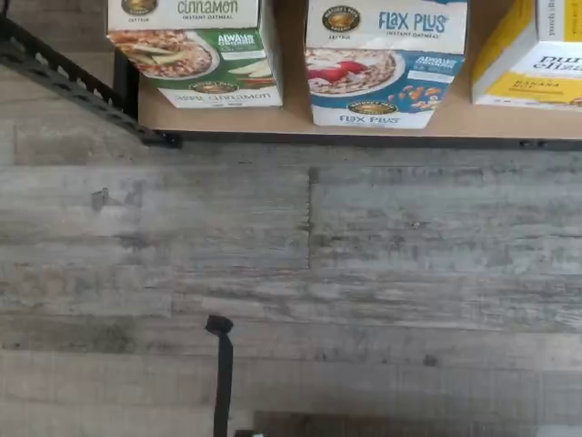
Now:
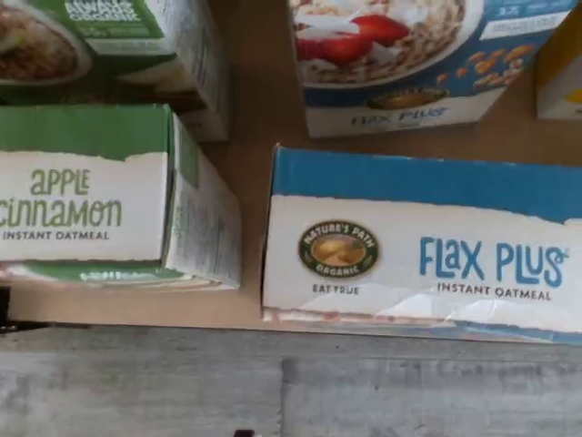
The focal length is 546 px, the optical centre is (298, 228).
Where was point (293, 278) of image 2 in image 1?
[319, 33]
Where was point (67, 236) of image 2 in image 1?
[213, 17]
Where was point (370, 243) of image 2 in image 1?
[356, 15]
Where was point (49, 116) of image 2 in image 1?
out of view
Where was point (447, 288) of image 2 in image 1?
[391, 33]
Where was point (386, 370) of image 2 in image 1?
[379, 173]
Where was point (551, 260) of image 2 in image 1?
[439, 21]
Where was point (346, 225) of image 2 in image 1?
[345, 7]
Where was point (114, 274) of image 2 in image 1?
[234, 37]
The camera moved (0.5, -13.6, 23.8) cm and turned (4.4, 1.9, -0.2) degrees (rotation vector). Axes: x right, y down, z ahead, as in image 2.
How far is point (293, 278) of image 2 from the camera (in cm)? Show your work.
Same point in image 1: (319, 33)
Lens distortion: small
Corrected for the turn = (319, 33) rotated by (-4.4, -1.9, 0.2) degrees = (301, 79)
Parallax in y = 79 - 278 = -199 px
Pixels from centre = 79 - 228 = -149 px
Depth = (focal length * move down - pixels from centre * move ahead) / parallax = (546 * (-13.6) - (-149) * 23.8) / (-199) = (-7425.6 - (-3546.2)) / (-199) = -3879.4 / (-199) = 19.5 cm
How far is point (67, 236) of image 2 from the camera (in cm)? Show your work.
Same point in image 1: (213, 17)
Lens distortion: small
Corrected for the turn = (213, 17) rotated by (-4.4, -1.9, 0.2) degrees = (197, 63)
Parallax in y = 63 - 236 = -173 px
Pixels from centre = 63 - 228 = -165 px
Depth = (focal length * move down - pixels from centre * move ahead) / parallax = (546 * (-13.6) - (-165) * 23.8) / (-173) = (-7425.6 - (-3927)) / (-173) = -3498.6 / (-173) = 20.2 cm
